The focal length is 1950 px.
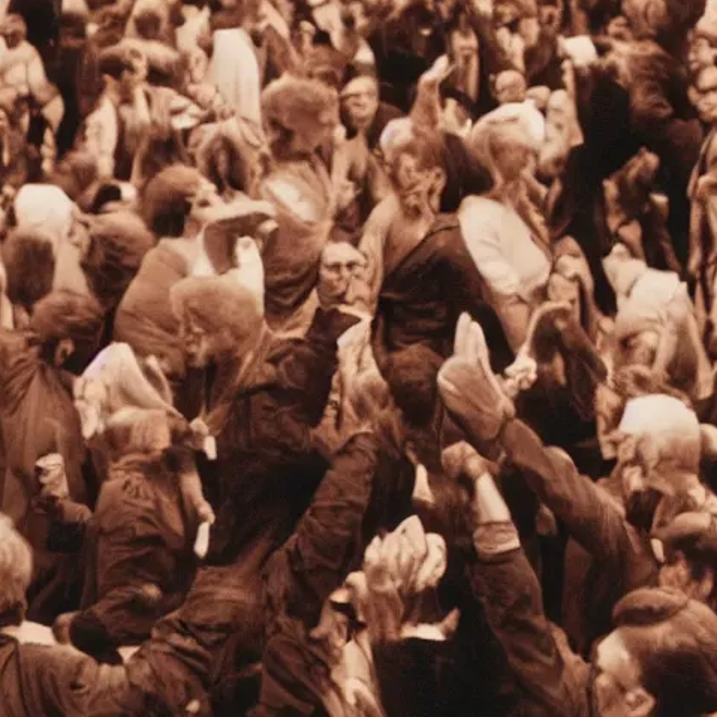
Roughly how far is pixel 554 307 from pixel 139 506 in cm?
105

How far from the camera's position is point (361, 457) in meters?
3.18

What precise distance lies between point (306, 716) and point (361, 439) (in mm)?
479

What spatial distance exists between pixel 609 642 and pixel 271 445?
0.77m

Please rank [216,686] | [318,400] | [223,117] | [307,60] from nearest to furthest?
1. [216,686]
2. [318,400]
3. [223,117]
4. [307,60]

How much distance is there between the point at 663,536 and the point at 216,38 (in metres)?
4.60

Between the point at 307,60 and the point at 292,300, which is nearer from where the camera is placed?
the point at 292,300

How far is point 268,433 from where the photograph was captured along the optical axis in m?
3.36

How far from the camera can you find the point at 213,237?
452 centimetres

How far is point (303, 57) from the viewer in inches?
308

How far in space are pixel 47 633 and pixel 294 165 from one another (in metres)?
2.13

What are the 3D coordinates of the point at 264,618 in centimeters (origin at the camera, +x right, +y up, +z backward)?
(-14, -39, -300)

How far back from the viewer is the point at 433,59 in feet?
26.4

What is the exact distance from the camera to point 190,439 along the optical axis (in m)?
3.53

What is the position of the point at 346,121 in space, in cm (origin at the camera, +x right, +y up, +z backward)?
(-4, 74, -609)

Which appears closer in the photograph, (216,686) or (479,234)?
(216,686)

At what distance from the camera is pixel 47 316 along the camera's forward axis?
4.05 m

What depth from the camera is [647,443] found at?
347cm

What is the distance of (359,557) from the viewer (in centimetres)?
310

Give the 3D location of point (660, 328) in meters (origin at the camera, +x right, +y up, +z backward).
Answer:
(0.68, 0.07, -4.36)

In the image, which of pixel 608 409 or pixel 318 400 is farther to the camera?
pixel 608 409

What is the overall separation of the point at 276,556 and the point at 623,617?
0.58m

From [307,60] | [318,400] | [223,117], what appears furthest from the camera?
[307,60]
